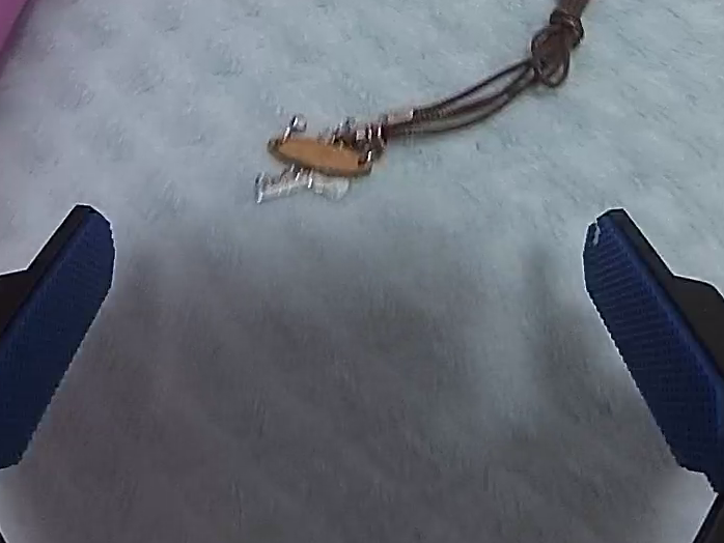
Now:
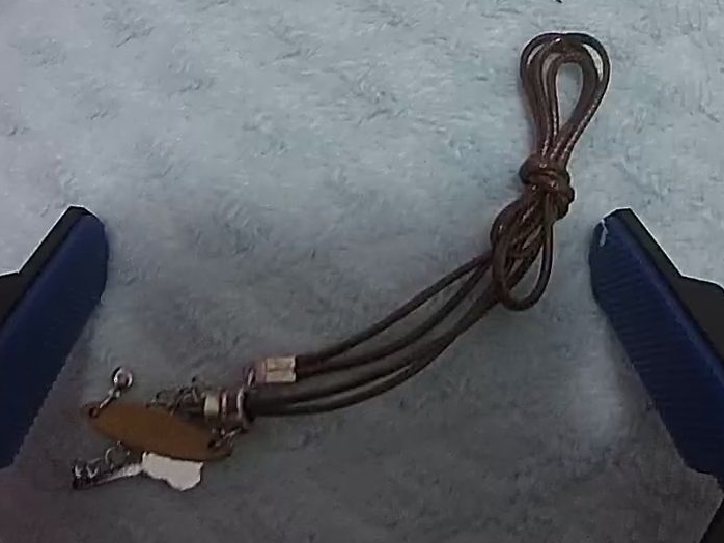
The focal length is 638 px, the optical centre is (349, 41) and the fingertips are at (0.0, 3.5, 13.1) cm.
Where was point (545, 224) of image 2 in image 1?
[565, 48]
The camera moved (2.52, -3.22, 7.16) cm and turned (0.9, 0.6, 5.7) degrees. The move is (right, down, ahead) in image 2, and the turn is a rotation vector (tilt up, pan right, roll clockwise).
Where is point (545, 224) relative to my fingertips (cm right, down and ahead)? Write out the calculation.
In image 1: (565, 48)
Lens distortion: large, but it mostly cancels out here
Corrected for the turn = (565, 48) rotated by (-0.9, -0.6, -5.7) degrees = (558, 37)
Disparity in y = 37 - 224 = -187 px
Pixels from centre = 37 - 41 = -4 px
Depth = (focal length × move down - pixels from centre × move ahead) / disparity = (638 × (-3.22) - (-4) × 7.16) / (-187) = (-2054.36 - (-28.64)) / (-187) = -2025.72 / (-187) = 10.8 cm
Right of the camera ≈ 3.5 cm
Down from the camera ≈ 3.3 cm
Offset = (right, down, depth) - fingertips = (3.5, 3.3, 10.8) - (0.0, 3.5, 13.1) = (3.5, -0.2, -2.3) cm
Between the fingers? maybe
